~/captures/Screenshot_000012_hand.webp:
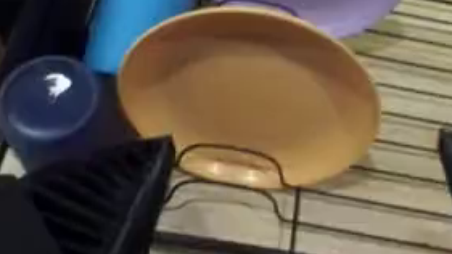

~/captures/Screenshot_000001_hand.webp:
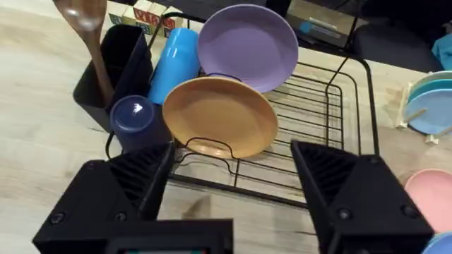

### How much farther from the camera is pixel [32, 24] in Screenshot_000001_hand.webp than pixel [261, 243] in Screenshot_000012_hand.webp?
8.8 cm.

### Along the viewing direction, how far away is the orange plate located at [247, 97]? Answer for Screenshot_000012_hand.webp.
41.2 cm.

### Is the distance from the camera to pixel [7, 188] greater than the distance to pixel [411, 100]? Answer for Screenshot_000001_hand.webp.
No.

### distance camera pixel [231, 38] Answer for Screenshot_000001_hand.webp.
45.0 cm.

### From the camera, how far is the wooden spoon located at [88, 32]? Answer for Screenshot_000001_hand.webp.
35.3 cm.

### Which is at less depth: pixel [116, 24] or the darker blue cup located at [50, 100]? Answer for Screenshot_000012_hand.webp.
The darker blue cup located at [50, 100].

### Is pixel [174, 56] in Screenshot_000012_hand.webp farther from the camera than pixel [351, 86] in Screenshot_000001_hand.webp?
No.

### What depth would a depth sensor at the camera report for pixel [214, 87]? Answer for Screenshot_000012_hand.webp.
40.9 cm.

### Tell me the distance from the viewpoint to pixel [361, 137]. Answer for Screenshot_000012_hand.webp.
40.9 cm.

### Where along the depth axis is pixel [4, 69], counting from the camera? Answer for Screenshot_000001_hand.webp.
48.8 cm.

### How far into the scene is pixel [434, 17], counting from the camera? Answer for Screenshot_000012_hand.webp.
55.2 cm.

